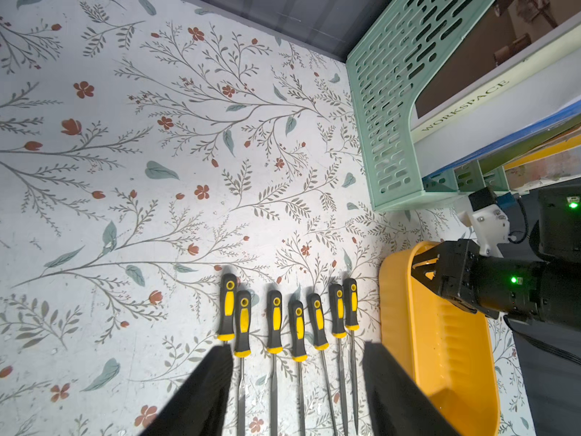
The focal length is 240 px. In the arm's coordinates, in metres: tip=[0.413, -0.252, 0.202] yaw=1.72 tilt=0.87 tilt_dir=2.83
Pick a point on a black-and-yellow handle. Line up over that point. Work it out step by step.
Black-and-yellow handle: at (274, 305)
Going straight down, the gripper lands at: (211, 319)
Gap right in the picture ≈ 0.064 m
Gap up in the picture ≈ 0.013 m
Picture right, in the arm's axes = (cos(yaw), sin(yaw)) = (cos(1.72), sin(1.72)) = (-0.149, 0.989)
Picture up, in the arm's axes = (-sin(yaw), cos(yaw)) = (-0.989, -0.149)
Move = gap right × picture right + gap up × picture up = 0.064 × (-0.149, 0.989) + 0.013 × (-0.989, -0.149) = (-0.022, 0.061) m
Goal = tip + move = (0.413, -0.252) + (-0.022, 0.061) = (0.391, -0.191) m
Distance to move = √((-0.022)² + 0.061²) = 0.065 m
Lined up before moving (within 0.02 m)? 0.065 ≥ 0.02, so no
